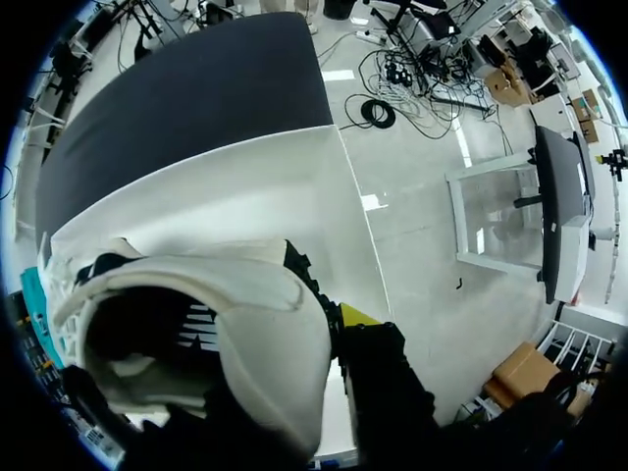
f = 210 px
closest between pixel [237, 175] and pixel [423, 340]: Pixel [237, 175]
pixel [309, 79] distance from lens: 24.7 cm
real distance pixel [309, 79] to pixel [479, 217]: 137.8 cm
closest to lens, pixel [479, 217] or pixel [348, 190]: Pixel [348, 190]
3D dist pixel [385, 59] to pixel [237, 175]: 150.7 cm
